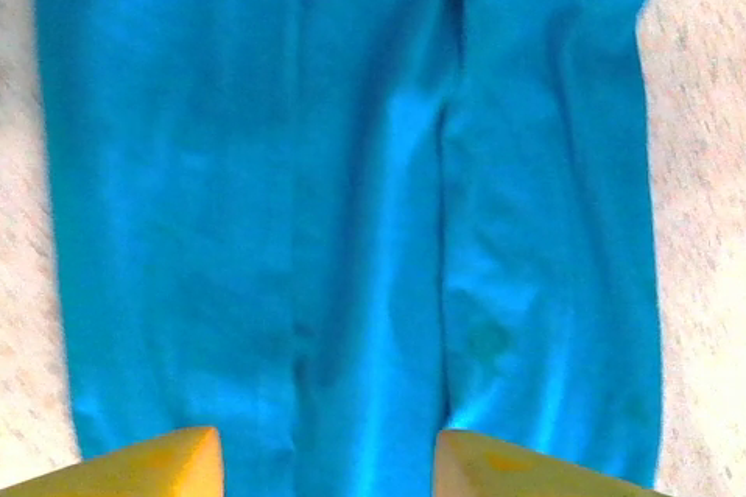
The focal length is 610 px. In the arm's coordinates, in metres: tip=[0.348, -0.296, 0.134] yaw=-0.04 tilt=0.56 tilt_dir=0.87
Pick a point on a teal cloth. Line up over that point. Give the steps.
Teal cloth: pixel (343, 91)
Where the gripper would land: (202, 329)
Gap right in the picture ≈ 0.050 m
Gap up in the picture ≈ 0.082 m
Picture right, in the arm's axes = (cos(yaw), sin(yaw)) = (cos(-0.04), sin(-0.04)) = (0.999, -0.040)
Picture up, in the arm's axes = (-sin(yaw), cos(yaw)) = (0.040, 0.999)
Move = gap right × picture right + gap up × picture up = 0.050 × (0.999, -0.040) + 0.082 × (0.040, 0.999) = (0.053, 0.080) m
Target = tip + move = (0.348, -0.296) + (0.053, 0.080) = (0.401, -0.216) m
Distance to move = √(0.053² + 0.080²) = 0.096 m
Lined up before moving (within 0.02 m)? 0.096 ≥ 0.02, so no
